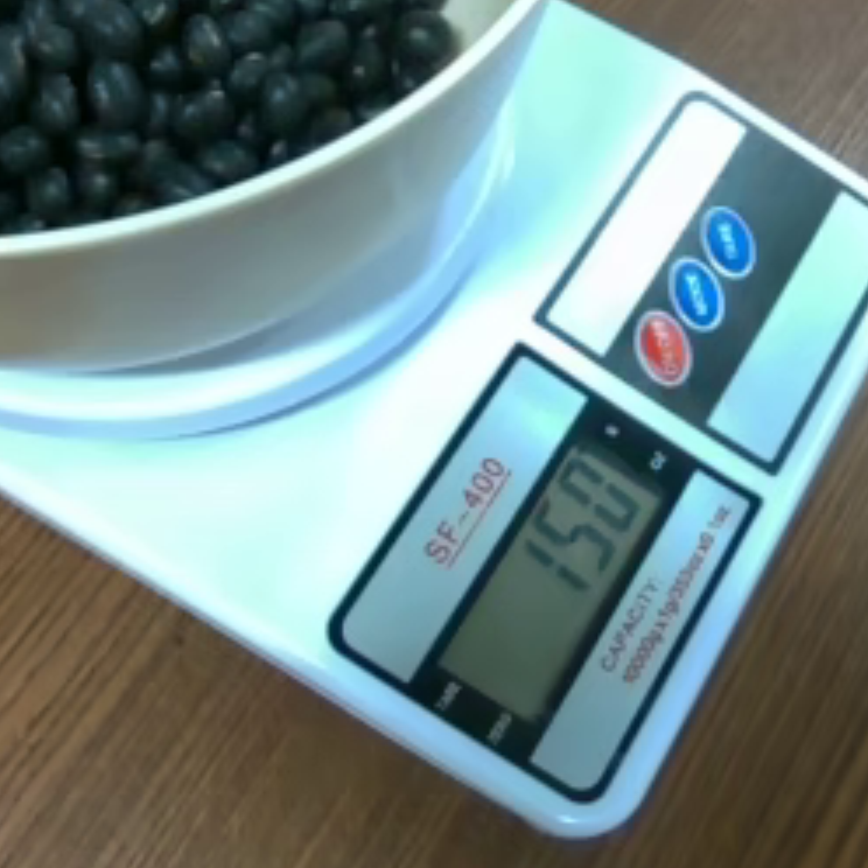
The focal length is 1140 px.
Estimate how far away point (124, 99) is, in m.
0.182
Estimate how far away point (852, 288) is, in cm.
23.5
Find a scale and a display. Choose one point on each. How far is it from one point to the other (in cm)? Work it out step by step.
Scale: at (456, 488), depth: about 20.8 cm
Display: at (519, 638), depth: about 20.3 cm
Difference in the image plane: about 2.9 cm
Depth difference = 20.8 - 20.3 = 0.5 cm
Distance = sqrt(difference in the image plane^2 + depth difference^2) = sqrt(2.9^2 + 0.5^2) = 2.9 cm
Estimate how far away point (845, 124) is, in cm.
27.0
